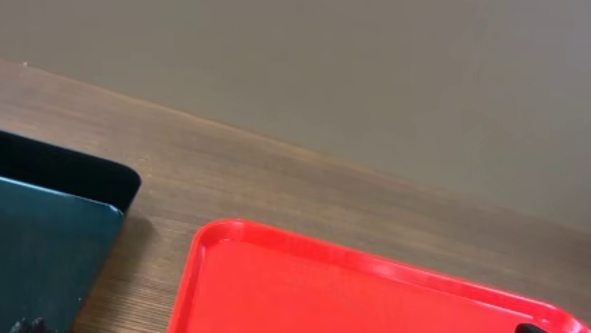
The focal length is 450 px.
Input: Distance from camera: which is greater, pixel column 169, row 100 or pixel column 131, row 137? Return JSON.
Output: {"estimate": "pixel column 169, row 100"}
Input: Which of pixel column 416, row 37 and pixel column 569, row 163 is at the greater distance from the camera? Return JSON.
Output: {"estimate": "pixel column 569, row 163"}
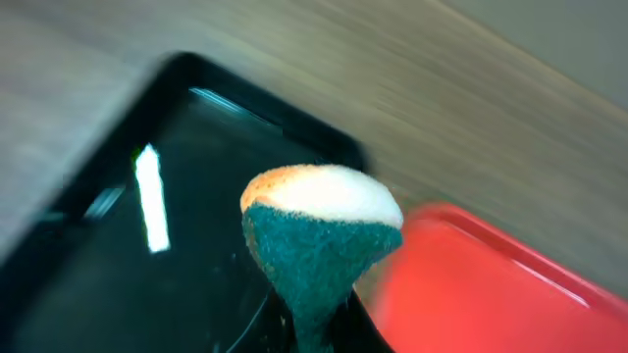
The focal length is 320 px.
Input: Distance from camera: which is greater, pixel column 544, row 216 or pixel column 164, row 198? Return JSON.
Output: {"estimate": "pixel column 544, row 216"}
